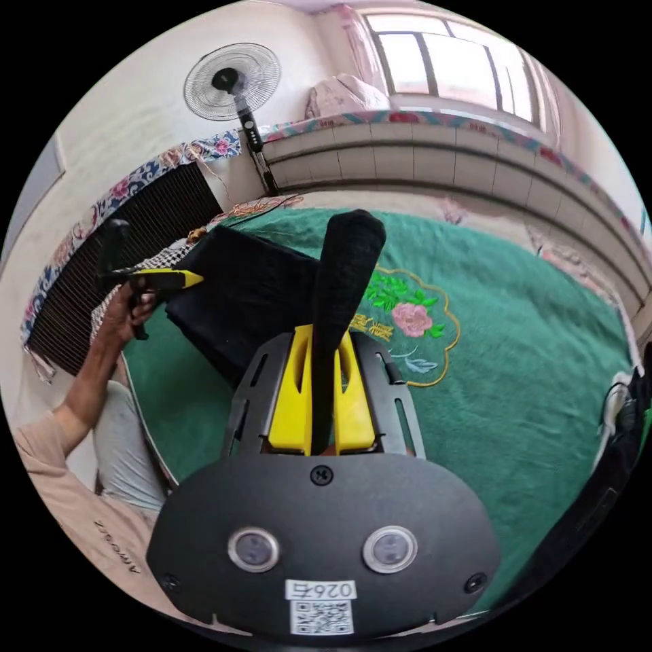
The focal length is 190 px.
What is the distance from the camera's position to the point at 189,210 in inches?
28.00

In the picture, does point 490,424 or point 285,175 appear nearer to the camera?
point 490,424

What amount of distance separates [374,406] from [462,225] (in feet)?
1.792

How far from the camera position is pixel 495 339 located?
212 mm

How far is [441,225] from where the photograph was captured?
35.9 centimetres

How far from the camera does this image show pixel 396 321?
10.70 inches

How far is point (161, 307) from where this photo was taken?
458 mm

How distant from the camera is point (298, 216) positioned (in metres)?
0.514

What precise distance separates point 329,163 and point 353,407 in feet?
4.248

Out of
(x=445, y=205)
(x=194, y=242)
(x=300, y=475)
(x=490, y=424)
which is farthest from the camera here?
(x=194, y=242)

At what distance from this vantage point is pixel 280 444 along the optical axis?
0.197 ft

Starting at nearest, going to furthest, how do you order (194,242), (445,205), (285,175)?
1. (445,205)
2. (194,242)
3. (285,175)

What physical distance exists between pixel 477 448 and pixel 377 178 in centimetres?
121.1

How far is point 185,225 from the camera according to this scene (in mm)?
734

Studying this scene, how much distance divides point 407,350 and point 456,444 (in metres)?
0.134

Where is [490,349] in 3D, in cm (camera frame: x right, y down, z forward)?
(22.2, 2.3, 20.8)

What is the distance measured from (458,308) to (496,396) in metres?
0.141

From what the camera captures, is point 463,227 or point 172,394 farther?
point 463,227

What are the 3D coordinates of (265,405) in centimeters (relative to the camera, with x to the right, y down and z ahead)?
(-2.5, 2.9, 7.1)

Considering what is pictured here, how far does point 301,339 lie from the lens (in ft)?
0.338

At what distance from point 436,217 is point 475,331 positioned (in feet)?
1.203

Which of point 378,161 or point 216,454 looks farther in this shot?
point 378,161

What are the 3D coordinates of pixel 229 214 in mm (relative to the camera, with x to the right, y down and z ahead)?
(-452, -542, 716)
